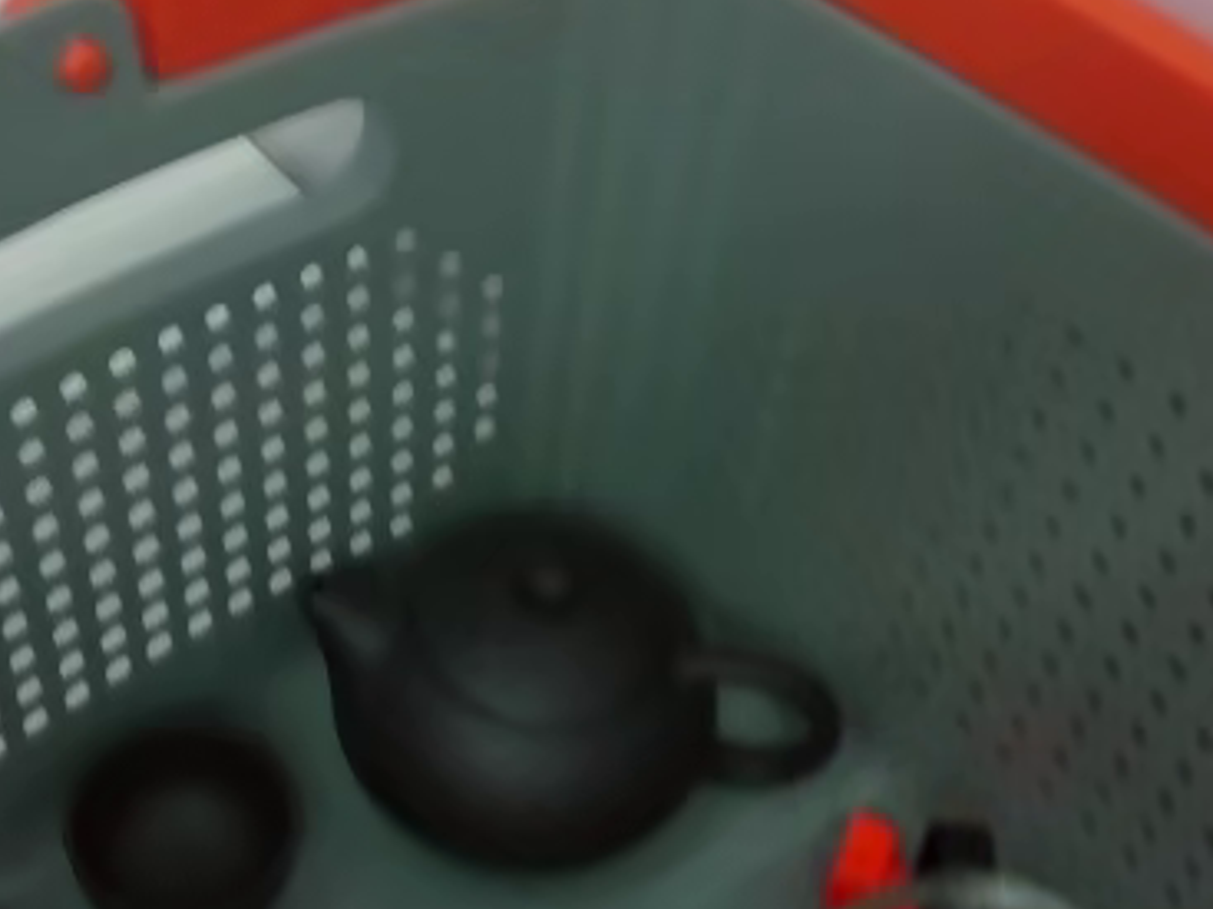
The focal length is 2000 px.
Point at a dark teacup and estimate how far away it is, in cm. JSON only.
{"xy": [176, 831], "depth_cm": 40.5}
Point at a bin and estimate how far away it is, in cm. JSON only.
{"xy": [140, 464], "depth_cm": 36.7}
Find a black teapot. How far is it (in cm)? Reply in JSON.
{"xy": [530, 712], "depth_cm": 38.1}
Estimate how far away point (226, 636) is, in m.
0.414
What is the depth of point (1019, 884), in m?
0.373
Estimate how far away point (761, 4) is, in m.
0.340
